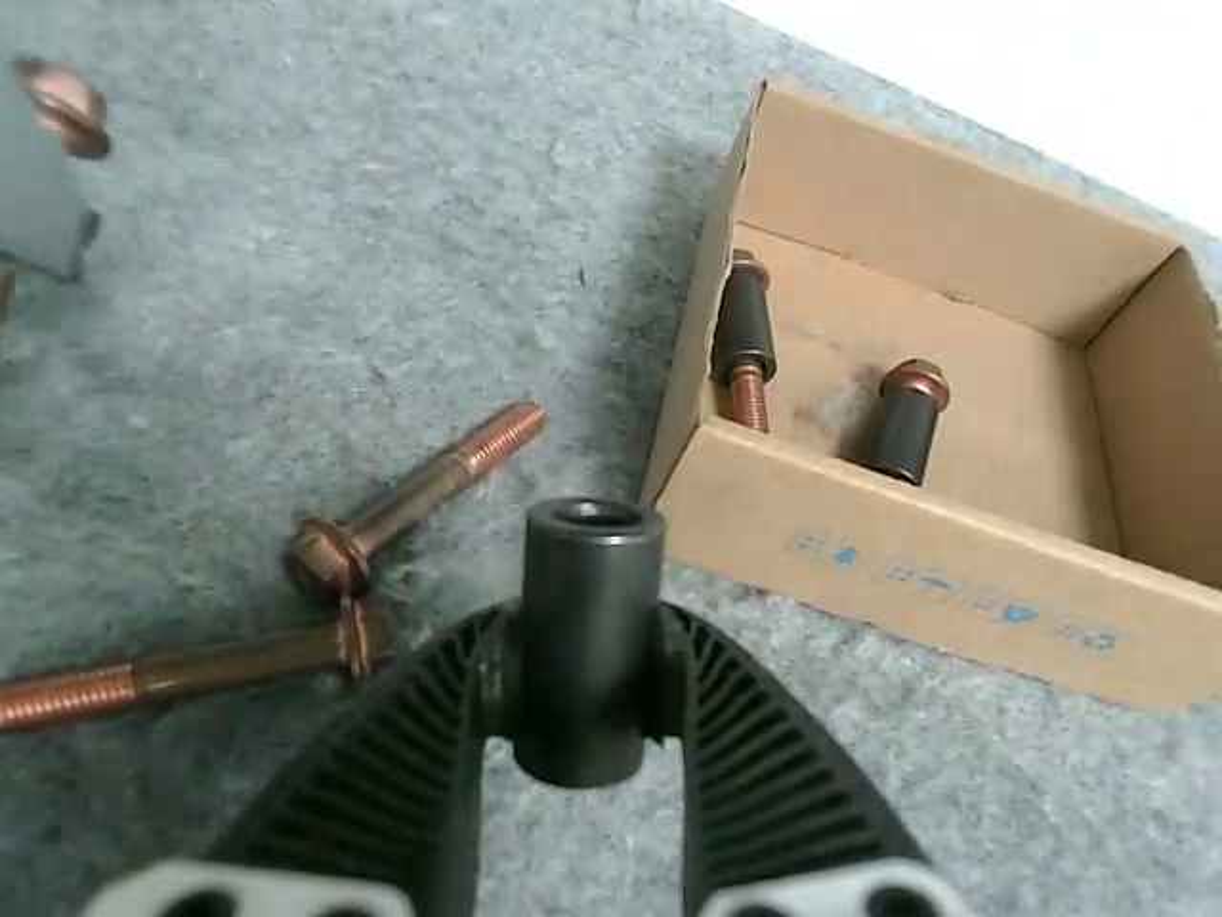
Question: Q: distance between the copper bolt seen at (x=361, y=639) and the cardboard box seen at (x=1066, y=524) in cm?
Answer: ~20.7cm

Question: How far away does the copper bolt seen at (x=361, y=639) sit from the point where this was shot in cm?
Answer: The camera is 17.2cm from the copper bolt seen at (x=361, y=639).

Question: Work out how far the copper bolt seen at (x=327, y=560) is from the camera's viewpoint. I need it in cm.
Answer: The copper bolt seen at (x=327, y=560) sits about 17.7cm away.

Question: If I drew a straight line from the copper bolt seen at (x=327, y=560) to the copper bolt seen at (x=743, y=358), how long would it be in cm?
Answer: Around 12.6cm.

